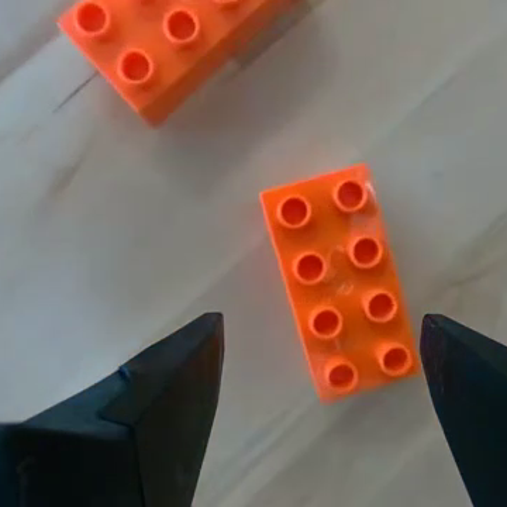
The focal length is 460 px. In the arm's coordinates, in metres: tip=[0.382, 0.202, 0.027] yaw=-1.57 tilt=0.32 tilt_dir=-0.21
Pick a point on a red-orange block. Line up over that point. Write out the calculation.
Red-orange block: pixel (321, 210)
Where the gripper would land: (321, 324)
Error right in the image ≈ 0.000 m
Error up in the image ≈ 0.031 m
Image right, in the arm's axes = (cos(yaw), sin(yaw)) = (cos(-1.57), sin(-1.57)) = (0.001, -1.000)
Image up, in the arm's axes = (-sin(yaw), cos(yaw)) = (1.000, 0.001)
Move = error right · image right + error up · image up = 0.000 · (0.001, -1.000) + 0.031 · (1.000, 0.001) = (0.031, 0.000) m
Goal = tip + move = (0.382, 0.202) + (0.031, 0.000) = (0.413, 0.202) m
Distance to move = √(0.031² + 0.000²) = 0.031 m
Already lined up (within 0.02 m)? 0.031 ≥ 0.02, so no
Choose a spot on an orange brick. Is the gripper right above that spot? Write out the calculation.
Orange brick: pixel (155, 42)
Where the gripper would land: (321, 324)
Error right in the image ≈ -0.045 m
Error up in the image ≈ 0.076 m
Image right, in the arm's axes = (cos(yaw), sin(yaw)) = (cos(-1.57), sin(-1.57)) = (0.001, -1.000)
Image up, in the arm's axes = (-sin(yaw), cos(yaw)) = (1.000, 0.001)
Move = error right · image right + error up · image up = -0.045 · (0.001, -1.000) + 0.076 · (1.000, 0.001) = (0.076, 0.045) m
Goal = tip + move = (0.382, 0.202) + (0.076, 0.045) = (0.458, 0.247) m
Distance to move = √(0.076² + 0.045²) = 0.088 m
Lined up (within 0.02 m)? 0.088 ≥ 0.02, so no
